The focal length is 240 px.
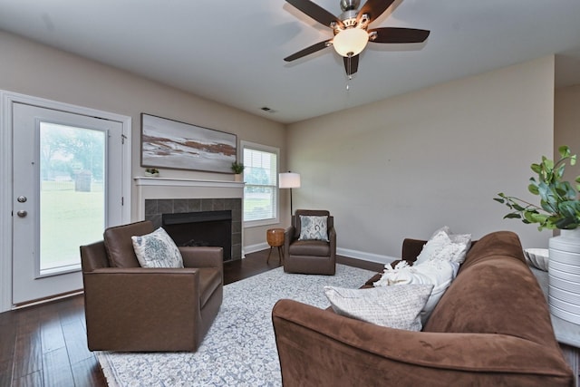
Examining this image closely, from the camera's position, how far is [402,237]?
12.5ft

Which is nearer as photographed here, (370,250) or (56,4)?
(56,4)

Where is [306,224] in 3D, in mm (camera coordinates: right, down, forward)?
(257, 472, 3707)

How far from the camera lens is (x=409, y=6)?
2.02m

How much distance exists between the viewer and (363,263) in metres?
3.98

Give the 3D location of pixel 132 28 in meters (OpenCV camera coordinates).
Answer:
(-1.50, -1.58, 2.31)

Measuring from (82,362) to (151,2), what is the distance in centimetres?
279

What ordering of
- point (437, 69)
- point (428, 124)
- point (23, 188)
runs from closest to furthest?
point (23, 188) < point (437, 69) < point (428, 124)

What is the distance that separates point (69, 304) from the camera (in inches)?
99.7

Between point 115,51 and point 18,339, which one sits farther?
point 115,51

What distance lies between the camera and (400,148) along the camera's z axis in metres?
3.85

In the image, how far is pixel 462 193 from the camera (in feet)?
10.9

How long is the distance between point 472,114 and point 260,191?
3706 millimetres

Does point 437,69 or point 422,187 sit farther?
point 422,187

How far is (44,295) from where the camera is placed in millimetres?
2553

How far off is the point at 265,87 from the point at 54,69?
2.42 meters

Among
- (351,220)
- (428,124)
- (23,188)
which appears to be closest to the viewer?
(23,188)

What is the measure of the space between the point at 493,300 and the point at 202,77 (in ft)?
12.0

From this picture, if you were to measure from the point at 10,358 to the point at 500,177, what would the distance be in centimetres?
498

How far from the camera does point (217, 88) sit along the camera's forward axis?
3.63 metres

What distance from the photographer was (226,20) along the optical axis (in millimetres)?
2209

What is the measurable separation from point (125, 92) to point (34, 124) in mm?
1013

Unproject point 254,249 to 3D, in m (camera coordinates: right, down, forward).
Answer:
(-0.71, 1.11, 4.80)
